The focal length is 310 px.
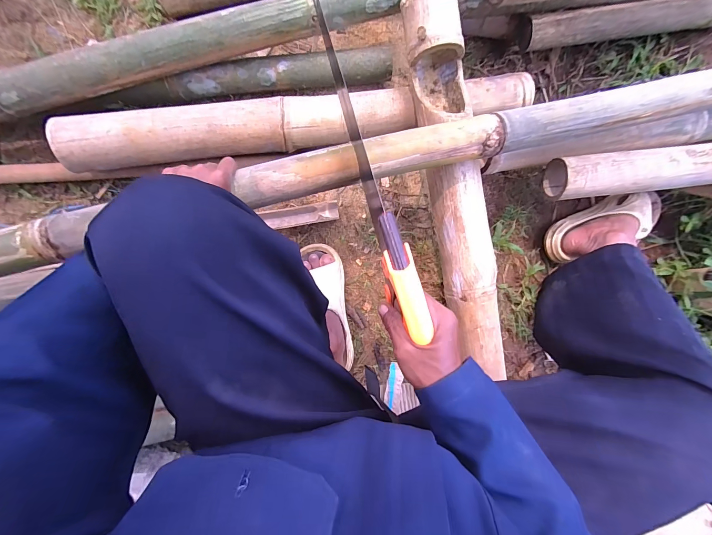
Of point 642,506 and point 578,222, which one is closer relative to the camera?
point 642,506

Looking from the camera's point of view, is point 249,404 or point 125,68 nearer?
point 249,404

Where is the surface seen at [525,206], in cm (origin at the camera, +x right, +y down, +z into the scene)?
(37.1, -13.3, 68.1)

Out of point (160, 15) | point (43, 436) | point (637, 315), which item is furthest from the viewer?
point (160, 15)

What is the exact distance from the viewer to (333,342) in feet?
1.705

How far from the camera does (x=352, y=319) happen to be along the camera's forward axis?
662mm

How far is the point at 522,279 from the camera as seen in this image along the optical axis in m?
0.689

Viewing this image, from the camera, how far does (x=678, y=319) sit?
454 millimetres

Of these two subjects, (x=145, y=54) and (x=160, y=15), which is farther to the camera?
(x=160, y=15)

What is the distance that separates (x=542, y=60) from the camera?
697 mm

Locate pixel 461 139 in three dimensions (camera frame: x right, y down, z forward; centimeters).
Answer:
(15.3, -18.5, 45.0)

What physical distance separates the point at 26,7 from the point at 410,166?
73.6 cm

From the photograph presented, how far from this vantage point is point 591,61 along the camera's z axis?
693mm

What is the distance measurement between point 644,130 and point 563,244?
23.7cm

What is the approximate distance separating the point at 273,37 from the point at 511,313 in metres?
0.704

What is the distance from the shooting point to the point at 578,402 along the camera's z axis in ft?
1.297

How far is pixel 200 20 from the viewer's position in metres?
0.477

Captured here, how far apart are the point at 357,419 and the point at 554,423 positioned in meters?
0.274

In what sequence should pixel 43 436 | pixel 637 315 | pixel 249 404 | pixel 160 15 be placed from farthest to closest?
pixel 160 15
pixel 637 315
pixel 249 404
pixel 43 436

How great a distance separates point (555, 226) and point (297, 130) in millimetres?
561

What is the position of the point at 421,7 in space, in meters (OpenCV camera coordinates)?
(0.101, -0.397, 0.477)

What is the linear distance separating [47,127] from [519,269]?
88.0cm

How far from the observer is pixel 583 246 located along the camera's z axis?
0.621 metres
